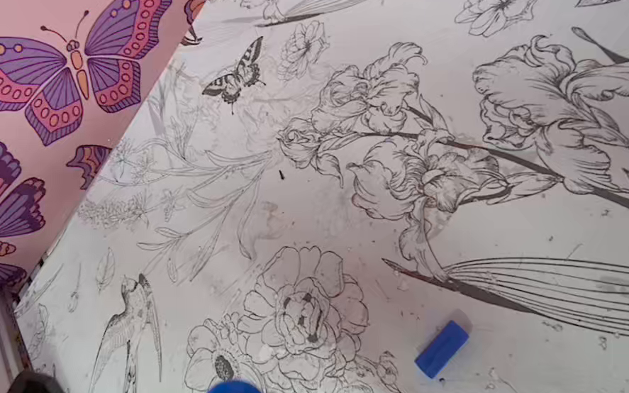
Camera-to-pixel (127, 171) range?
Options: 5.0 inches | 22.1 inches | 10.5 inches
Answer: 22.1 inches
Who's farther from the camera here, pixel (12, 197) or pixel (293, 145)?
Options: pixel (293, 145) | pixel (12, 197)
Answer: pixel (12, 197)
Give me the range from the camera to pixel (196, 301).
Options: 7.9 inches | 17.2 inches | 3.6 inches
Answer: 17.2 inches
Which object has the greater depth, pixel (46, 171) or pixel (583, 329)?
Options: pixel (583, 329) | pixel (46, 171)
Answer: pixel (46, 171)
